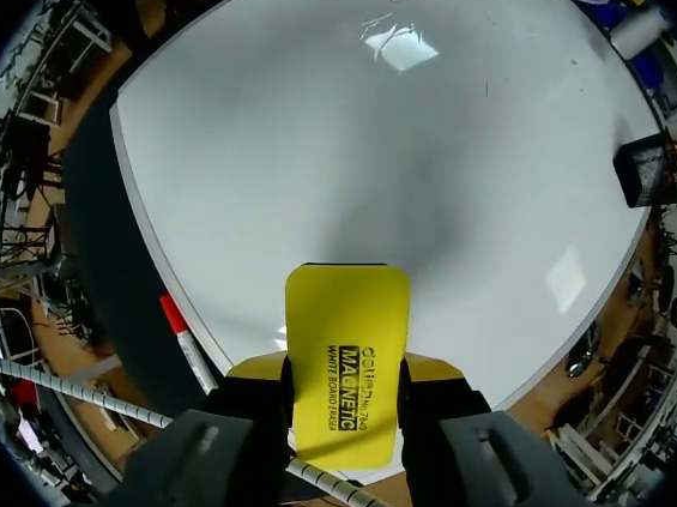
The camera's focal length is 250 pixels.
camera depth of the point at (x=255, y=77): 7.1 in
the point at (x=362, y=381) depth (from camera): 3.4 in
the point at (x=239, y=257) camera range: 7.4 in
